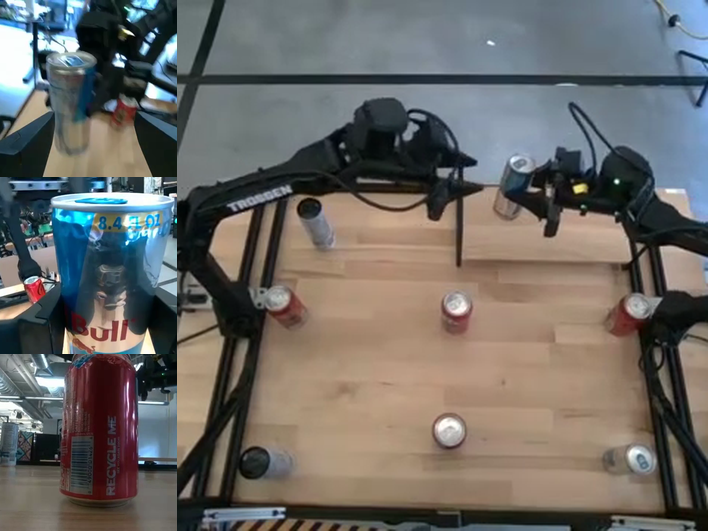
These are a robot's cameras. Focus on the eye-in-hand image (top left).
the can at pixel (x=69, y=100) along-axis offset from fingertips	5.8 centimeters.
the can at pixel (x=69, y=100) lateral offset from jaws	Left: 2.0 centimeters.
